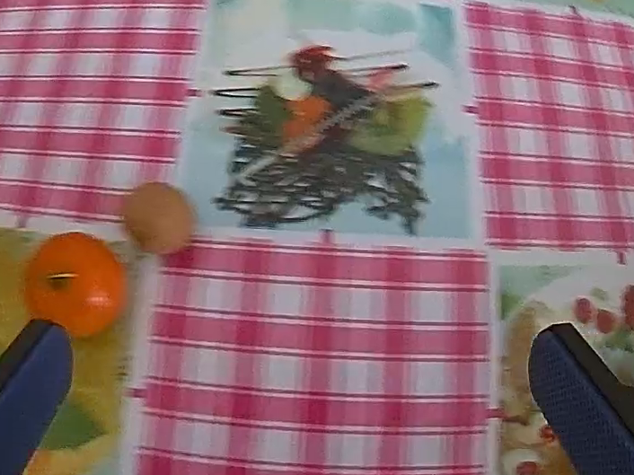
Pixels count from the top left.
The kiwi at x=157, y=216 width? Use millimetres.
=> My estimate is 26 millimetres.
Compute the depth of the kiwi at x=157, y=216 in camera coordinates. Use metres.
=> 0.188 metres from the camera.
